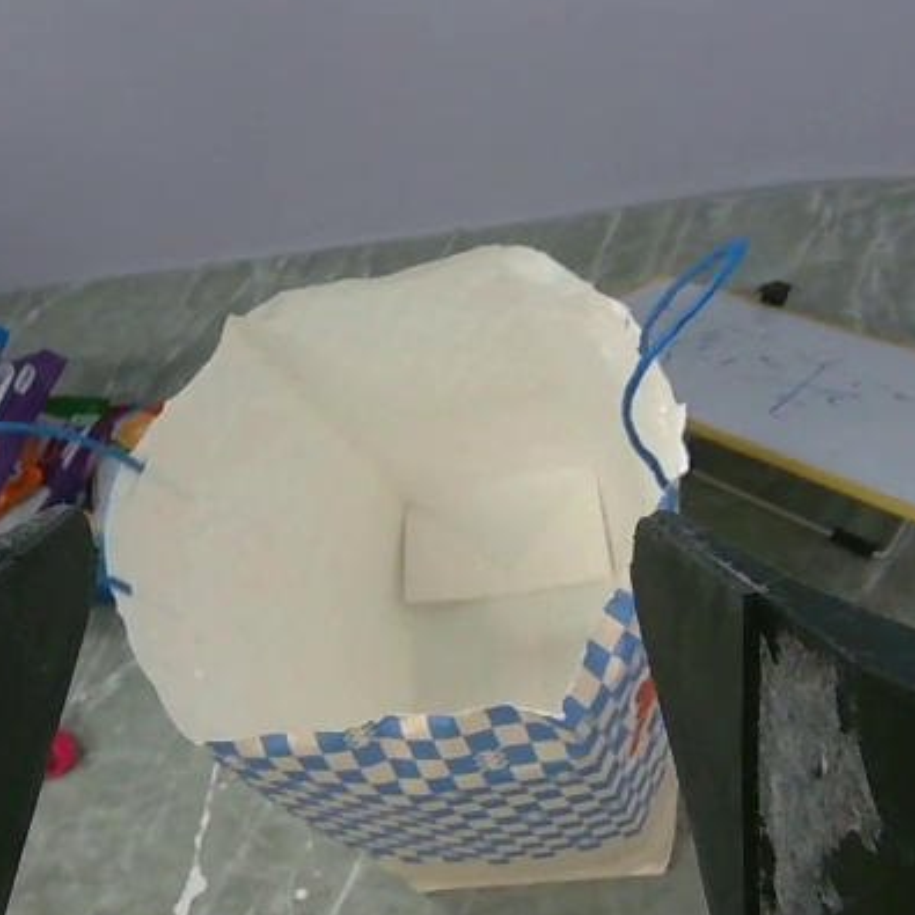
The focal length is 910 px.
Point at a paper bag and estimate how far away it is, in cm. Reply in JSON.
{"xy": [388, 501], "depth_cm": 68.2}
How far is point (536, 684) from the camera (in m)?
0.61
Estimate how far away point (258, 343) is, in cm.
51.6
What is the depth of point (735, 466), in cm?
64.4
